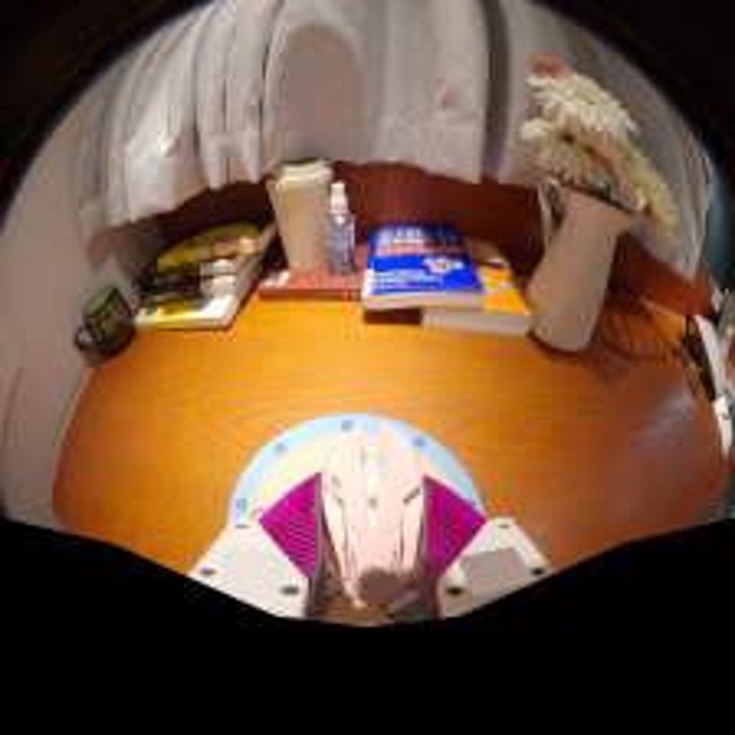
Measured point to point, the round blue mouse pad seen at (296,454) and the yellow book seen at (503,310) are 29.3 centimetres apart.
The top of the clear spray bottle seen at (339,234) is 15.3 centimetres above the tabletop.
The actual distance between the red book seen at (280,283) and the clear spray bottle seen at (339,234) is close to 11.6 centimetres.
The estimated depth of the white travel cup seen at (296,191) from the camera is 30.7 centimetres.
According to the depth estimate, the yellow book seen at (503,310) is 33.1 centimetres from the camera.
